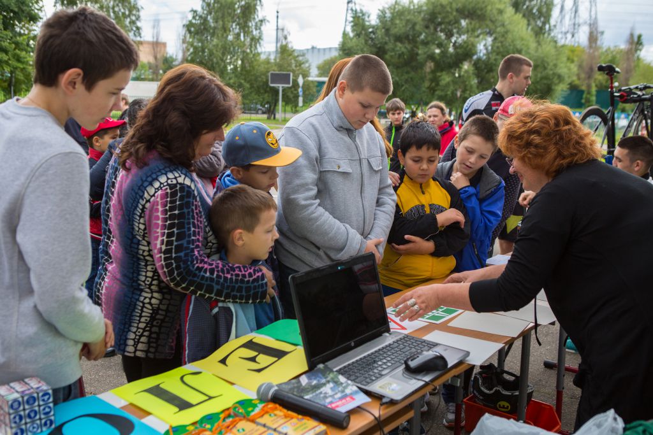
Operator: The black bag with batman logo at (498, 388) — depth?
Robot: 247 cm.
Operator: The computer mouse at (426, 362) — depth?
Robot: 180 cm.
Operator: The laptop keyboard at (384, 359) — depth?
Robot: 187 cm.
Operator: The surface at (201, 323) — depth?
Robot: 191 cm.
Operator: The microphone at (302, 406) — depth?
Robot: 162 cm.
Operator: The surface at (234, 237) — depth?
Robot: 197 cm.
